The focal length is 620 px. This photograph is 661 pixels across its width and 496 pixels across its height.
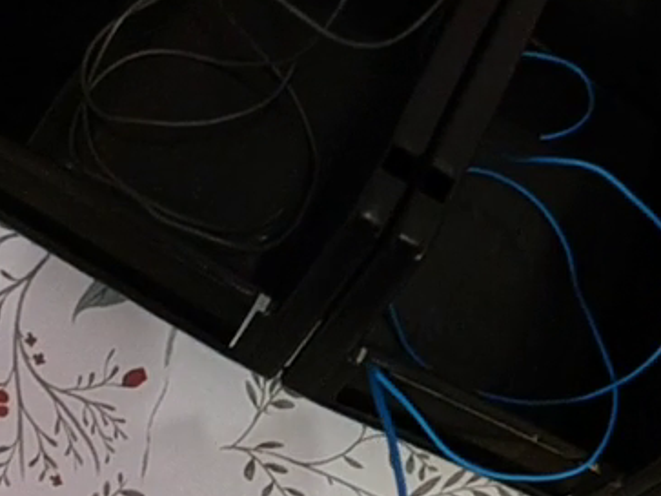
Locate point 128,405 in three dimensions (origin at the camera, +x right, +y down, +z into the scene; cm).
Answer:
(-6.7, 5.1, 19.4)

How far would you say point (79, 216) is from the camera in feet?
0.53

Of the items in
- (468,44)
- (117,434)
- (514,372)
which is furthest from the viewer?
(514,372)

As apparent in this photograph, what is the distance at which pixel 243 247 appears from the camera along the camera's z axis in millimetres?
203

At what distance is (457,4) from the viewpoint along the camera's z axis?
15.3 centimetres

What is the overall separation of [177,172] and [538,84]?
0.481ft

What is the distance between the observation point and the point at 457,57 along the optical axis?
0.15 metres

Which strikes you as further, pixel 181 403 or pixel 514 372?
pixel 514 372

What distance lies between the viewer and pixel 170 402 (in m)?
0.20

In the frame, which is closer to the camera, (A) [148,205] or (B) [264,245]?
(A) [148,205]

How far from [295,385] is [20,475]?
0.335 ft

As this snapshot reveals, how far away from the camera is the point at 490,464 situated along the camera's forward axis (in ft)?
0.59

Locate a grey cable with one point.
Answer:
(203,50)

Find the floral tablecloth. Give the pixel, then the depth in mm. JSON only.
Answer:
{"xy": [2, 414], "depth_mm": 184}

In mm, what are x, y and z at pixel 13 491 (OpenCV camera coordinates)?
(-109, 80, 181)

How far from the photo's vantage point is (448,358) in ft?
0.70

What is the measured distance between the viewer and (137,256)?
0.17 metres

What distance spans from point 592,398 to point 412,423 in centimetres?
7.5

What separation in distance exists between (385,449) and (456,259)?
72 millimetres
